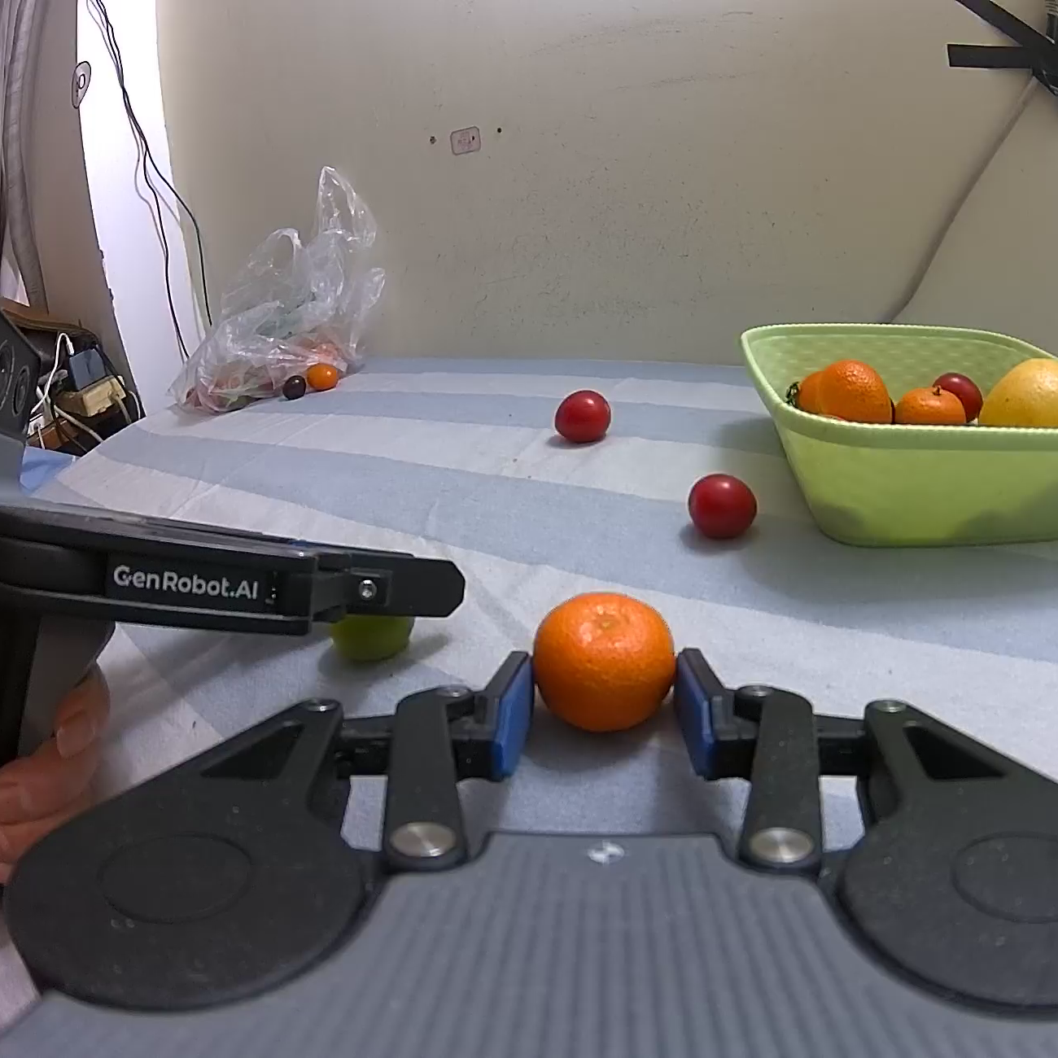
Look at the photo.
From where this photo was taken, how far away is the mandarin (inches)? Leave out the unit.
5
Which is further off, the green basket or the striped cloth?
green basket
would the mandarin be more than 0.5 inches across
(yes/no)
yes
